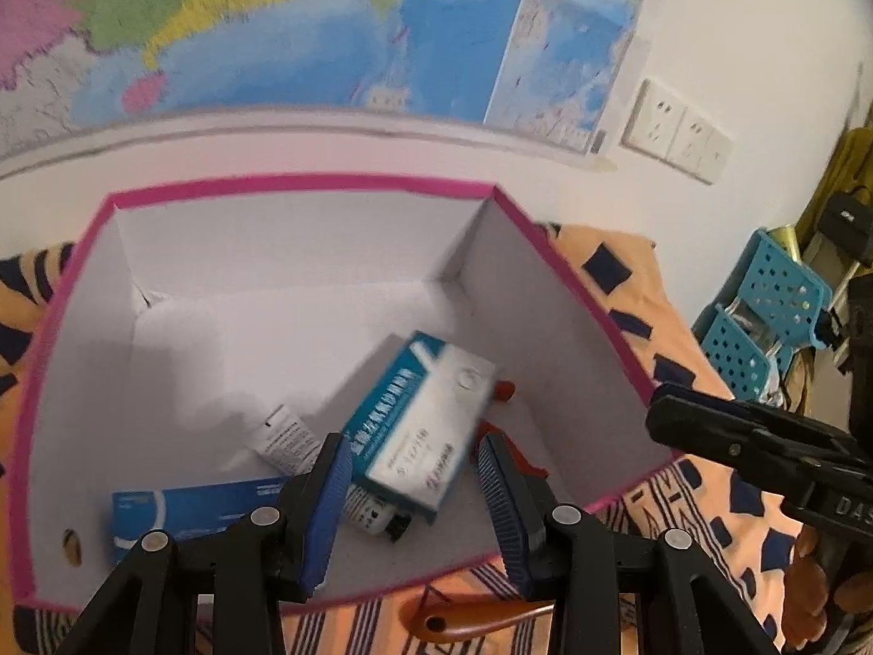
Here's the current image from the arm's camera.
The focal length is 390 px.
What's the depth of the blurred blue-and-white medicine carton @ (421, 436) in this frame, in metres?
0.208 m
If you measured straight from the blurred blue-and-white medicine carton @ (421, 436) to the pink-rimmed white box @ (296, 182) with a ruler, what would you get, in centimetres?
18.1 cm
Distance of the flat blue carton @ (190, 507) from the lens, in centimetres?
15.4 cm
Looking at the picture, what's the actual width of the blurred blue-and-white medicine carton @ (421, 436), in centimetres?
6.6 cm
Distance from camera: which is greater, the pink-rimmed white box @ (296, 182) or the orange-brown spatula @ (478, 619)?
The pink-rimmed white box
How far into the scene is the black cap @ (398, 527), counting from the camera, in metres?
0.194 m
